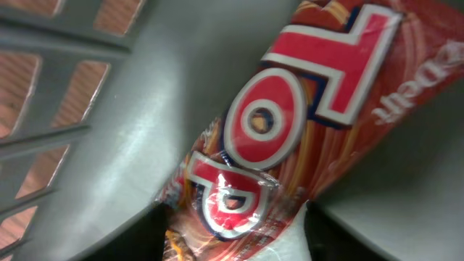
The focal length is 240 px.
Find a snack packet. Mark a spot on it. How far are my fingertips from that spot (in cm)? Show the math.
Where the fingertips would meet: at (231, 214), depth ≈ 9.5 cm
Snack packet: at (363, 58), depth ≈ 6.4 cm
Ahead = object depth - fingertip depth = 6.4 - 9.5 = -3.1 cm
Right of the fingertips ≈ 3.7 cm
Down from the fingertips ≈ -5.4 cm
Straight-line distance = √(ahead² + right² + down²) = √((-3.1)² + 3.7² + (-5.4)²) = 7.2 cm
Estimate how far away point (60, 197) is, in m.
0.113
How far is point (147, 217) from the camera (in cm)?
7.7
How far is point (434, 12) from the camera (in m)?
0.061
